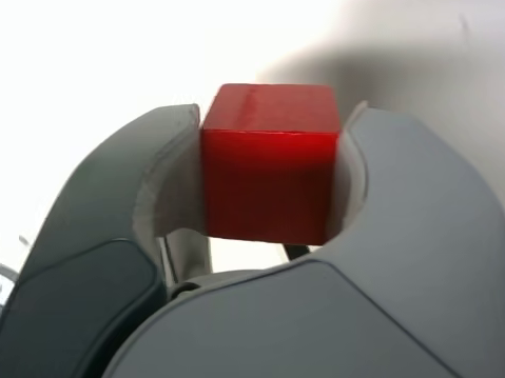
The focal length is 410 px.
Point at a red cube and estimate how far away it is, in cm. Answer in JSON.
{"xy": [269, 136], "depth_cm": 11.0}
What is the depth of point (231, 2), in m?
0.242
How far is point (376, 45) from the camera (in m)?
0.233
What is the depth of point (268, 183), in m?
0.116
